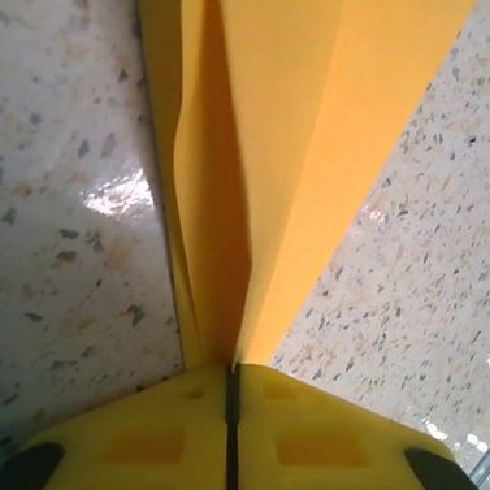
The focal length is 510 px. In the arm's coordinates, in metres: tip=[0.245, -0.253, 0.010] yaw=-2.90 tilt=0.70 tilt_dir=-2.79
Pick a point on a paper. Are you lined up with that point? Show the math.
Paper: at (302, 13)
Where the gripper would land if it went straight down: (224, 383)
Gap right in the picture ≈ 0.009 m
Gap up in the picture ≈ 0.065 m
Picture right, in the arm's axes = (cos(yaw), sin(yaw)) = (cos(-2.90), sin(-2.90)) = (-0.971, -0.239)
Picture up, in the arm's axes = (-sin(yaw), cos(yaw)) = (0.239, -0.971)
Move = gap right · picture right + gap up · picture up = 0.009 · (-0.971, -0.239) + 0.065 · (0.239, -0.971) = (0.007, -0.065) m
New position = tip + move = (0.245, -0.253) + (0.007, -0.065) = (0.252, -0.318) m
Length of the move = √(0.007² + (-0.065)²) = 0.065 m
Lined up (within 0.02 m)? 0.065 ≥ 0.02, so no
